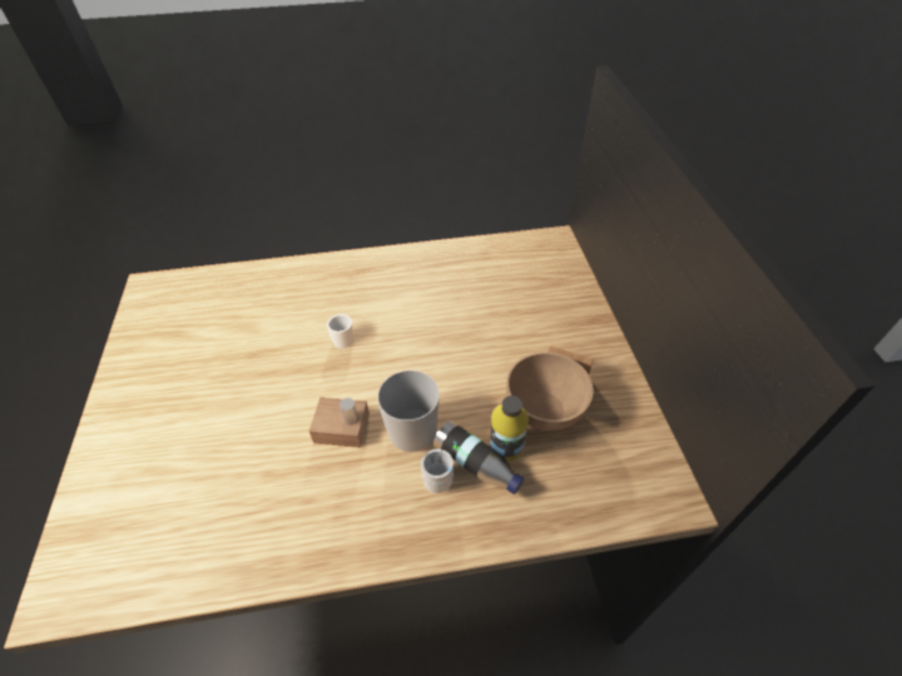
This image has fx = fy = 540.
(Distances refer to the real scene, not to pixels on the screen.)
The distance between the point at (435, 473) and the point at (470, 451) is 3 inches.
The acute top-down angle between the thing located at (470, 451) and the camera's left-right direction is 39 deg.
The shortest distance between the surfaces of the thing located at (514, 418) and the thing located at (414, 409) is 3 inches.
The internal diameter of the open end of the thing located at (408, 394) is 4 inches.
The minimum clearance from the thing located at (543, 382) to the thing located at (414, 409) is 4 inches.
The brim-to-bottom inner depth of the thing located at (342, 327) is 2 inches.
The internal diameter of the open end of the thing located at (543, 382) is 5 inches.
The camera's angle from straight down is 41 deg.
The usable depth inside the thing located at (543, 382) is 3 inches.
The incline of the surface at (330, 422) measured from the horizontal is 0 deg.
